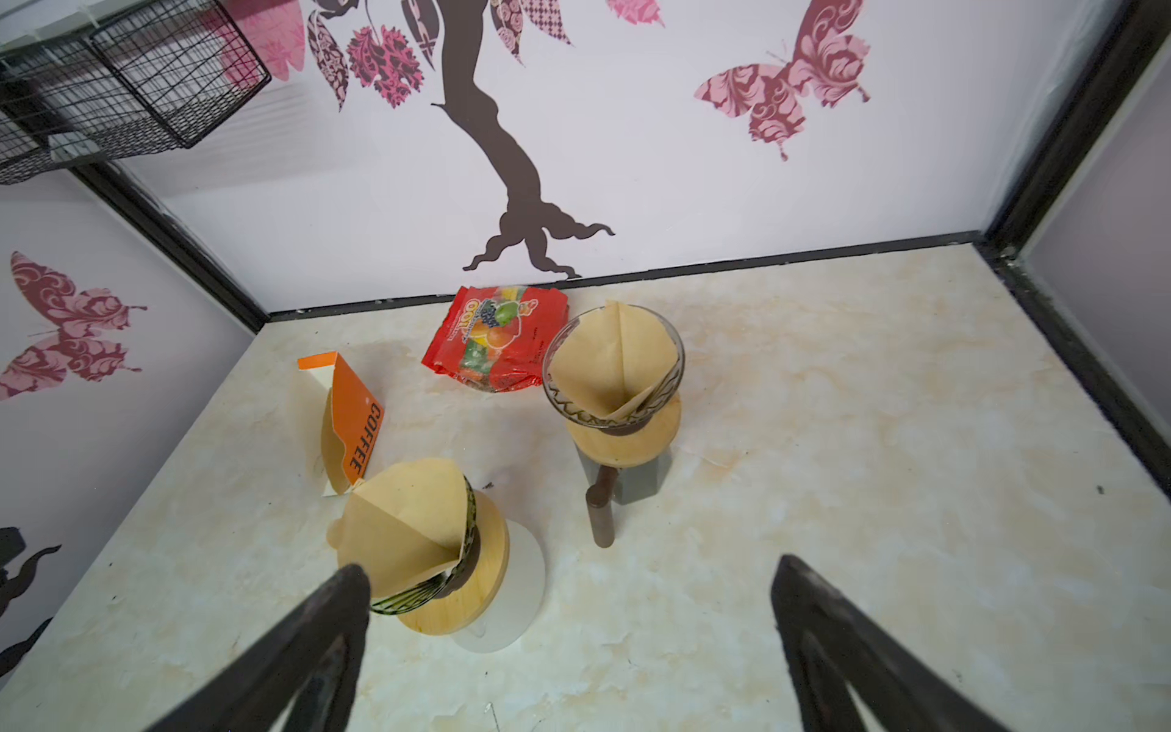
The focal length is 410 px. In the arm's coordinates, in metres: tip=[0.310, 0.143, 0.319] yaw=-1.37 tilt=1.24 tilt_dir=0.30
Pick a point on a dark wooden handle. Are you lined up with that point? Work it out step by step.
Dark wooden handle: pixel (601, 513)
Where the gripper would land if lowered vertically: (667, 706)
Error right in the picture ≈ -0.027 m
Error up in the picture ≈ 0.107 m
Picture right, in the arm's axes = (cos(yaw), sin(yaw)) = (cos(-1.37), sin(-1.37)) = (0.199, -0.980)
Picture up, in the arm's axes = (-sin(yaw), cos(yaw)) = (0.980, 0.199)
Move = error right · picture right + error up · picture up = -0.027 · (0.199, -0.980) + 0.107 · (0.980, 0.199) = (0.099, 0.048) m
Target = tip + move = (0.310, 0.143) + (0.099, 0.048) = (0.409, 0.191) m
Length of the move = √(0.099² + 0.048²) = 0.110 m
Lined up (within 0.02 m)? 0.110 ≥ 0.02, so no
